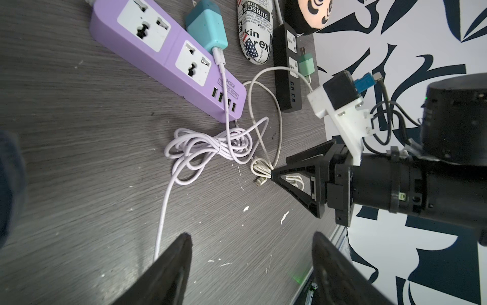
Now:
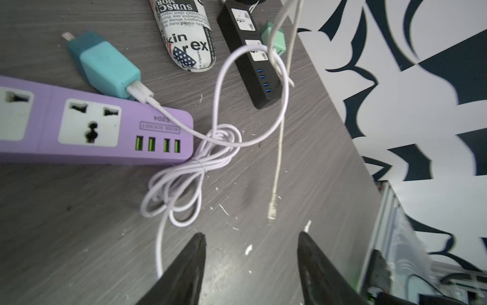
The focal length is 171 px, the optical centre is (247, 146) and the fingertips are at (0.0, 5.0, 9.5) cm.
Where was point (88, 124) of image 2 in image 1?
[192, 63]
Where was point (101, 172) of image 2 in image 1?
[176, 100]
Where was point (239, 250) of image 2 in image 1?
[240, 205]
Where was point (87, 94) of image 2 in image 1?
[196, 42]
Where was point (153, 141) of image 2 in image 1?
[221, 96]
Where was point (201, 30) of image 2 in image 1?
[268, 36]
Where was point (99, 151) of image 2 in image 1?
[193, 84]
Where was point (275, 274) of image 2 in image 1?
[257, 236]
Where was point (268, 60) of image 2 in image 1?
[299, 79]
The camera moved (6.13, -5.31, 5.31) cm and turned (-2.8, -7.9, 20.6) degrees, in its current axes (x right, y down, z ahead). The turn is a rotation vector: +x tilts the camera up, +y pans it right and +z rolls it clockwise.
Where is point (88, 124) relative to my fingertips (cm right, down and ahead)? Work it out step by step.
In image 1: (192, 63)
Lens distortion: small
With the camera's turn undone = (192, 63) rotated by (2.8, 7.9, -20.6) degrees = (190, 77)
Parallax in x = 190 - 88 = 102 px
Pixels from centre = 190 - 247 = -57 px
Depth = (focal length · move right - pixels from centre · move ahead) / parallax = (171 · 6.13 - (-57) · 5.31) / 102 = (1048.23 - (-302.67)) / 102 = 1350.9 / 102 = 13.2 cm
Right of the camera ≈ -12.4 cm
Down from the camera ≈ -1.6 cm
Offset = (right, down, depth) - fingertips = (-12.4, -1.6, 13.2) - (0.0, 5.0, 9.5) = (-12.4, -6.6, 3.7) cm
Would closing now pinch that exact spot? no
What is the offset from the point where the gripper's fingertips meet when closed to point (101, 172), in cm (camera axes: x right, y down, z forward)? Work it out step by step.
In image 1: (176, 100)
Lens distortion: small
With the camera's turn undone = (176, 100) rotated by (2.8, 7.9, -20.6) degrees = (189, 117)
Parallax in x = 189 - 101 = 88 px
Pixels from centre = 189 - 247 = -58 px
Depth = (focal length · move right - pixels from centre · move ahead) / parallax = (171 · 6.13 - (-58) · 5.31) / 88 = (1048.23 - (-307.98)) / 88 = 1356.21 / 88 = 15.4 cm
Right of the camera ≈ -13.3 cm
Down from the camera ≈ 2.2 cm
Offset = (right, down, depth) - fingertips = (-13.3, 2.2, 15.4) - (0.0, 5.0, 9.5) = (-13.3, -2.8, 5.9) cm
Would closing now pinch that exact spot? no
